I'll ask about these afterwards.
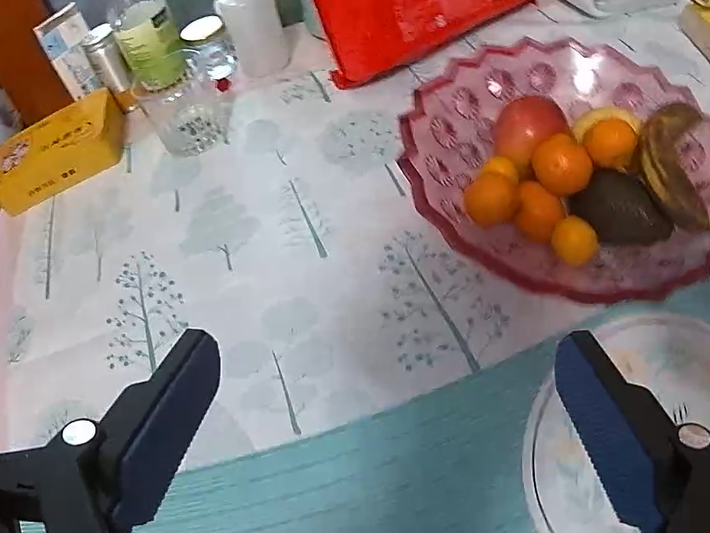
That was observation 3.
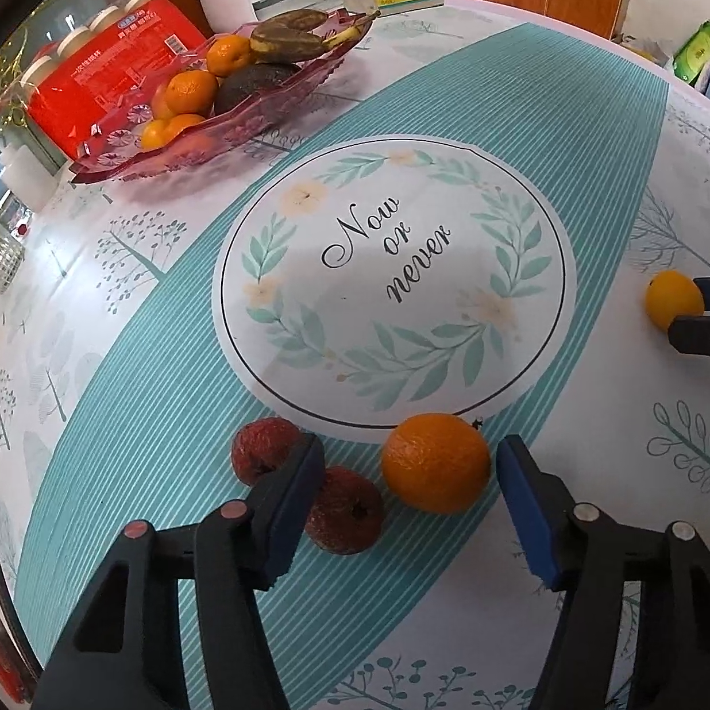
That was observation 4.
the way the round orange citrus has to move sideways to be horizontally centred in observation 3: left.
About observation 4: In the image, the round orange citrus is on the left.
